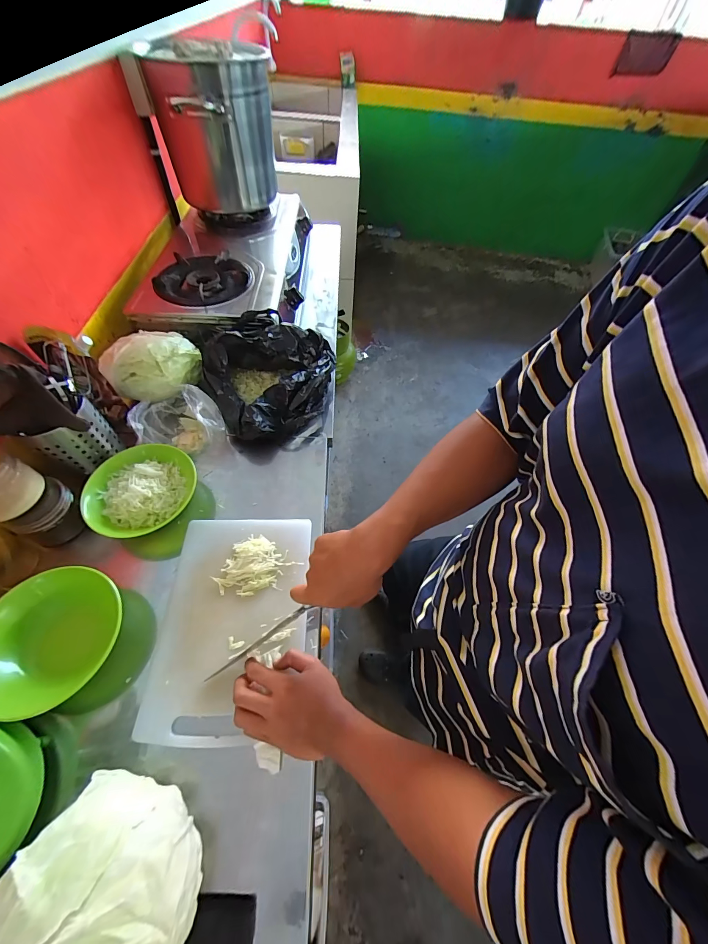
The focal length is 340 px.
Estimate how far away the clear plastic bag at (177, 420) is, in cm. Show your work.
Edge pixels: (136, 439), (218, 407)
Actual span ≈ 16.3 cm
Span in pixels = √((218 - 136)² + (439 - 407)²) = 88 px
Depth = focal length · actual span / span in pixels = 340 · 16.3 / 88 = 63.0 cm
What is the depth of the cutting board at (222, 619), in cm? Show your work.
Edge pixels: (255, 519), (190, 747)
Actual span ≈ 35.0 cm
Span in pixels = √((255 - 190)² + (747 - 519)²) = 237 px
Depth = focal length · actual span / span in pixels = 340 · 35.0 / 237 = 50.2 cm
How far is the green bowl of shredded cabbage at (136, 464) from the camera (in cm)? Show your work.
Edge pixels: (82, 492), (194, 492)
Actual span ≈ 19.1 cm
Span in pixels = 194 - 82 = 112 px
Depth = focal length · actual span / span in pixels = 340 · 19.1 / 112 = 58.0 cm
